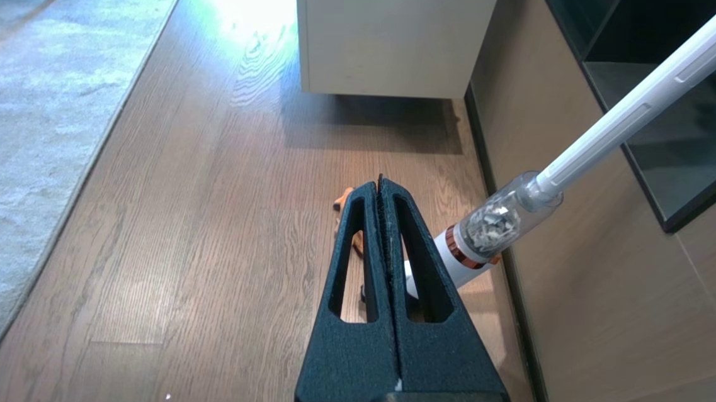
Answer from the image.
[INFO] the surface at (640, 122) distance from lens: 0.432 meters.
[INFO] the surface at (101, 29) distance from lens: 1.213 meters.
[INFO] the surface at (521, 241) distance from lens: 0.749 meters.
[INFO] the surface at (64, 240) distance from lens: 0.791 meters.
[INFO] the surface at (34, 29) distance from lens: 1.189 meters.
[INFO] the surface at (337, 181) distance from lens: 0.929 meters.
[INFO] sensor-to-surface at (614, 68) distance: 0.588 meters.
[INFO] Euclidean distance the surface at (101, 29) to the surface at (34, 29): 0.195 meters.
